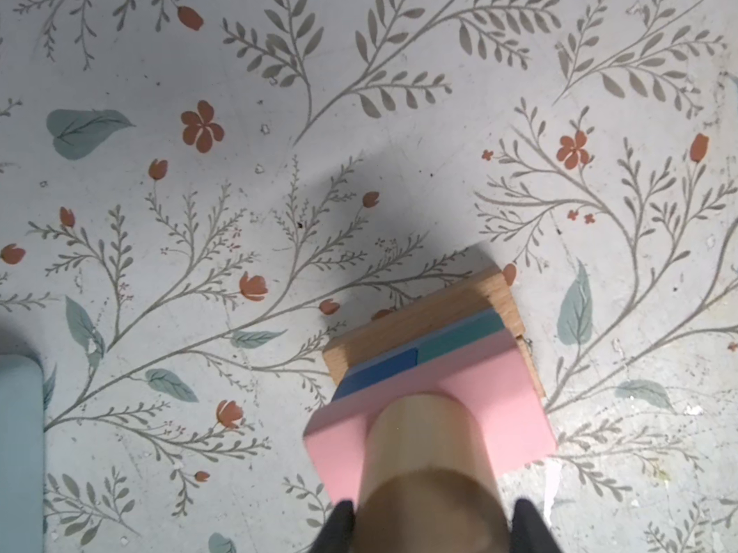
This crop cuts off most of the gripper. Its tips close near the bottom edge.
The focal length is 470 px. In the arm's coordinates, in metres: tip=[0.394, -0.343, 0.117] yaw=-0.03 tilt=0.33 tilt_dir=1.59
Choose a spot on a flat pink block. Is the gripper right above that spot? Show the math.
Flat pink block: pixel (515, 414)
Spot straight below the gripper: (427, 531)
Gap right in the image ≈ 0.022 m
Gap up in the image ≈ 0.012 m
Image right, in the arm's axes = (cos(yaw), sin(yaw)) = (cos(-0.03), sin(-0.03)) = (1.000, -0.030)
Image up, in the arm's axes = (-sin(yaw), cos(yaw)) = (0.030, 1.000)
Move = gap right · image right + gap up · image up = 0.022 · (1.000, -0.030) + 0.012 · (0.030, 1.000) = (0.022, 0.011) m
Goal = tip + move = (0.394, -0.343) + (0.022, 0.011) = (0.416, -0.332) m
Distance to move = √(0.022² + 0.011²) = 0.025 m
Lined up (within 0.02 m)? 0.025 ≥ 0.02, so no
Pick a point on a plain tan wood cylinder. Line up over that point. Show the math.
Plain tan wood cylinder: pixel (428, 443)
Spot straight below the gripper: (427, 531)
Gap right in the image ≈ 0.001 m
Gap up in the image ≈ 0.016 m
Image right, in the arm's axes = (cos(yaw), sin(yaw)) = (cos(-0.03), sin(-0.03)) = (1.000, -0.030)
Image up, in the arm's axes = (-sin(yaw), cos(yaw)) = (0.030, 1.000)
Move = gap right · image right + gap up · image up = 0.001 · (1.000, -0.030) + 0.016 · (0.030, 1.000) = (0.001, 0.016) m
Goal = tip + move = (0.394, -0.343) + (0.001, 0.016) = (0.395, -0.327) m
Distance to move = √(0.001² + 0.016²) = 0.016 m
Lined up already (within 0.02 m)? 0.016 < 0.02, so yes
